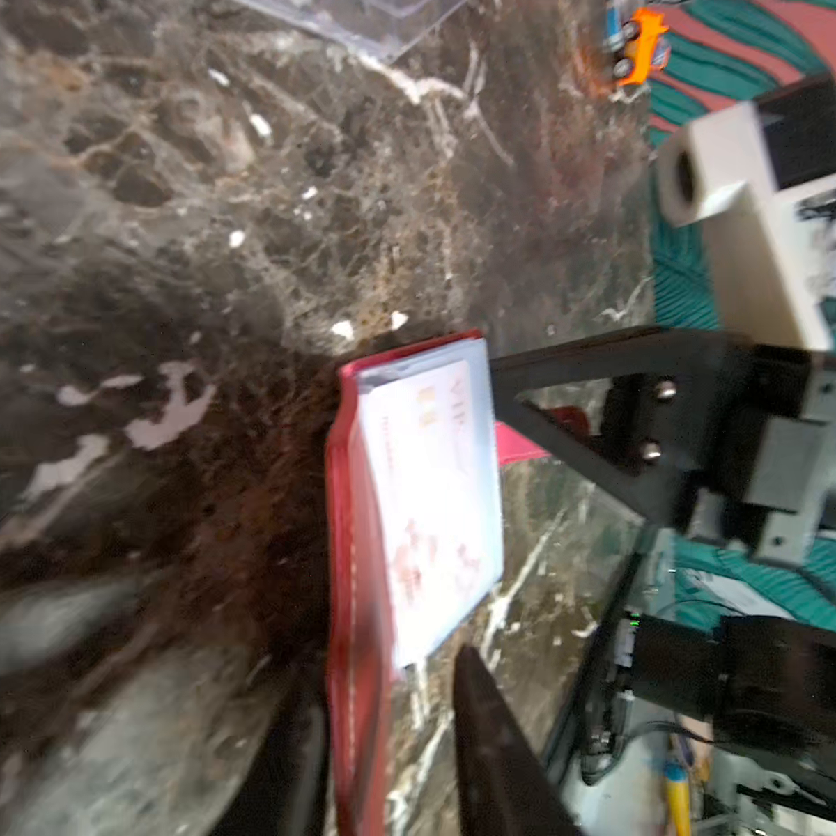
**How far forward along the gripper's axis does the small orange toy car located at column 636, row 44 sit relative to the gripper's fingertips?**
Estimated 37 cm.

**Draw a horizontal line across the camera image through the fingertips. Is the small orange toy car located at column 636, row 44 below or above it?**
The small orange toy car located at column 636, row 44 appears above the fingertips in the camera image.

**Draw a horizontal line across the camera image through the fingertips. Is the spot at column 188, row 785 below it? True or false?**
True.

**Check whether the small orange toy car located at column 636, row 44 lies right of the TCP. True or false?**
true

